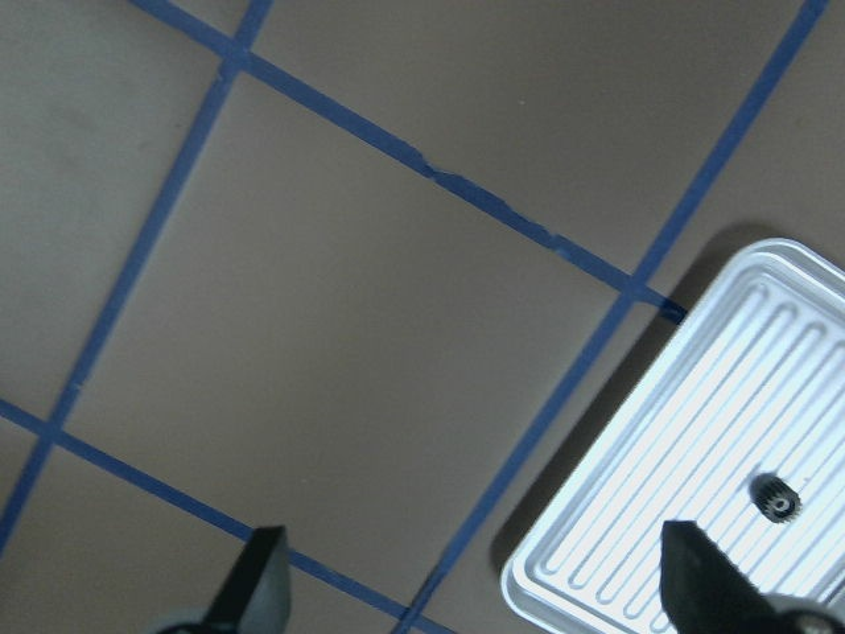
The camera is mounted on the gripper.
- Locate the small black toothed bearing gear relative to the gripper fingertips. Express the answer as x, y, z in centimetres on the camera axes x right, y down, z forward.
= (19.2, 5.0, 19.4)
